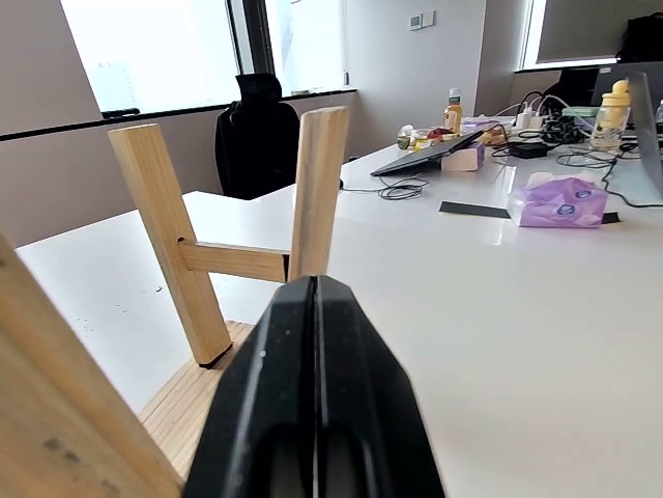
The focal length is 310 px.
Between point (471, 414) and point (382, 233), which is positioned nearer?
point (471, 414)

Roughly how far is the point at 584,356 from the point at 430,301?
15.3 cm

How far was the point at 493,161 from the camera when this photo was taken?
95.3cm

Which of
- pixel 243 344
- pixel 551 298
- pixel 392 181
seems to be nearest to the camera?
pixel 243 344

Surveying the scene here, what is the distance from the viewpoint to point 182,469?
0.715 ft

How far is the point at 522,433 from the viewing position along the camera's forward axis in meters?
0.238

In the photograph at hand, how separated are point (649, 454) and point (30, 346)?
351mm

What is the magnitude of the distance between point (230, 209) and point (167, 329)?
45.3cm

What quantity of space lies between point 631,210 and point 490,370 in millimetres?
522

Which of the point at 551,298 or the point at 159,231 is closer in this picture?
the point at 159,231

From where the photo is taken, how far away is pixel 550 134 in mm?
1036

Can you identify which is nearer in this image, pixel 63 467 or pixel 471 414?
pixel 63 467

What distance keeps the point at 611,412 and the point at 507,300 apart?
0.500ft

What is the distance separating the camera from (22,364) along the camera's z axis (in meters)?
0.087

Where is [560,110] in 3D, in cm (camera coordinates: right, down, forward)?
(89.5, -58.7, 118.3)

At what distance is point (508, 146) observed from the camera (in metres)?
1.013

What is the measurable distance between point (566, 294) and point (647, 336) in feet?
0.277

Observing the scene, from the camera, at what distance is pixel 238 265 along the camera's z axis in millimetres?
231

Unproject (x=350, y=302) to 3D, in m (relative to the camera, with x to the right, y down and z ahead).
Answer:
(0.007, 0.009, 0.079)

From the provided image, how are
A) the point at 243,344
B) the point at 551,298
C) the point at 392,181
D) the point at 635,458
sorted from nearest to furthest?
the point at 243,344 → the point at 635,458 → the point at 551,298 → the point at 392,181

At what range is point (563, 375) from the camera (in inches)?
10.97

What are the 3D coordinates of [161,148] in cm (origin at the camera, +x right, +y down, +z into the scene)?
(-11.6, -8.4, 22.6)

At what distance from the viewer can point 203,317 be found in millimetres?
281
